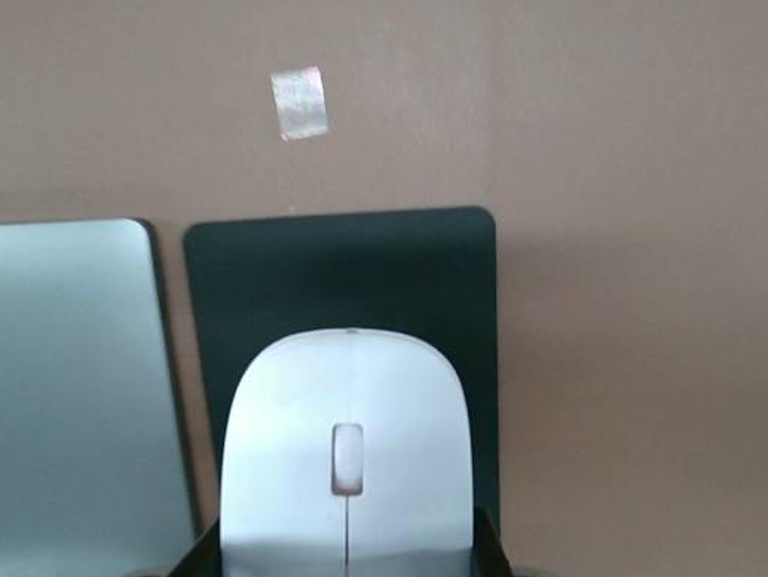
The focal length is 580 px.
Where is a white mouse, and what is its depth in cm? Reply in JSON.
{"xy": [346, 500], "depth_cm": 12.7}
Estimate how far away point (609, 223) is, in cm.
29.2
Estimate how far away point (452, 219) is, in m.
0.292
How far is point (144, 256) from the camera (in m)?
0.293
